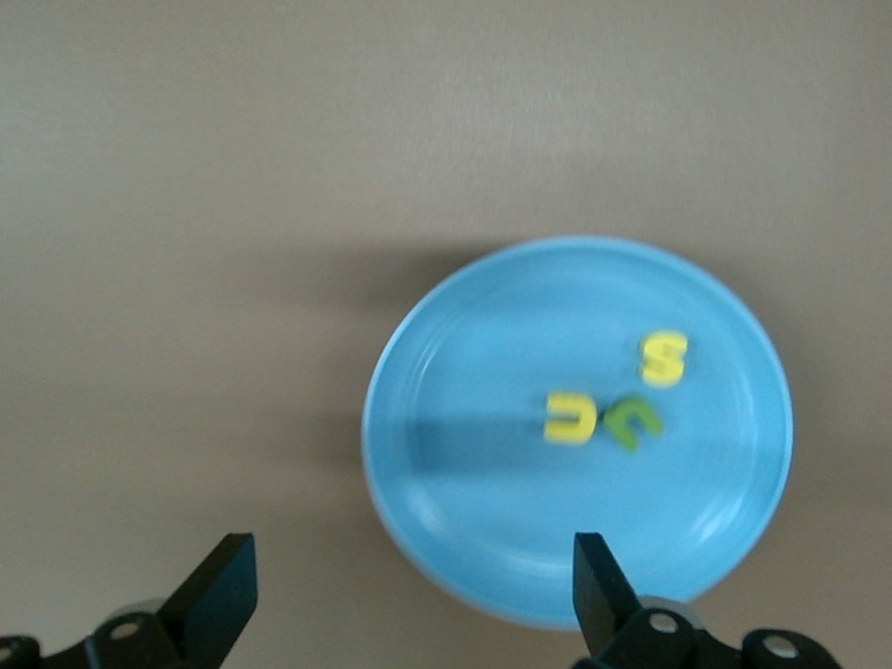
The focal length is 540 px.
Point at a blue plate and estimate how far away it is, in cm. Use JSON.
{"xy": [484, 473], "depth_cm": 27.8}
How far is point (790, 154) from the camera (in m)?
0.234
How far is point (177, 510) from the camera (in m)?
0.307
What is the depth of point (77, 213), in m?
0.269
